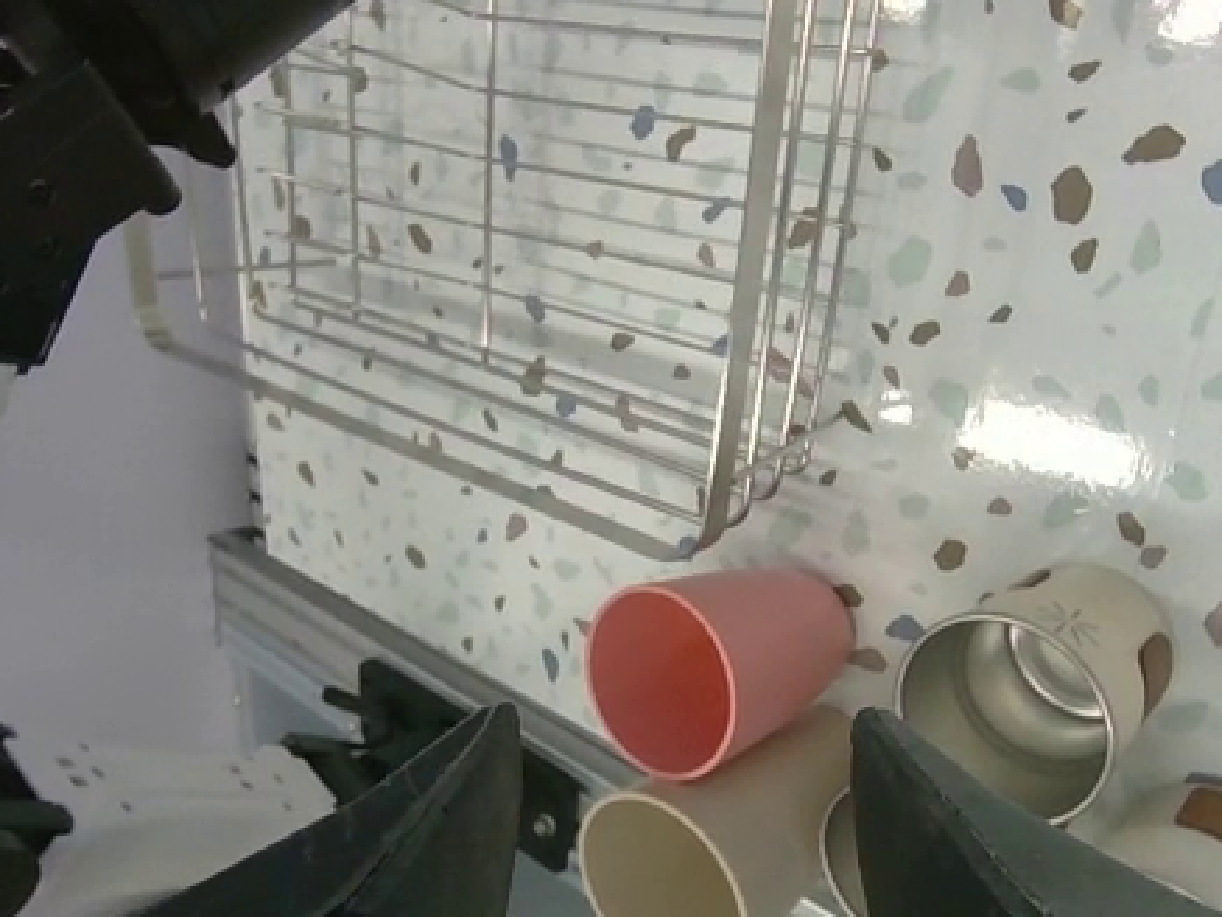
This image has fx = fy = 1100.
Teleop here, how wide is the pink cup near x=700, y=708 so I can set the jaws? A rough figure will do. Answer in a sentence.
Side to side, the width of the pink cup near x=700, y=708 is about 72 mm.
Give me the range from the camera to the pink cup near x=700, y=708. A rough figure will do. Answer in a sentence.
From the lens, the pink cup near x=700, y=708 is about 465 mm away.
What distance is the dish rack near x=543, y=230 from the camera at? A rough figure will do. Answer in a sentence.
The dish rack near x=543, y=230 is at a depth of 541 mm.
Before I go further, how long is the pink cup near x=700, y=708? A rough figure will do. Answer in a sentence.
Tip to tip, the pink cup near x=700, y=708 measures about 117 mm.
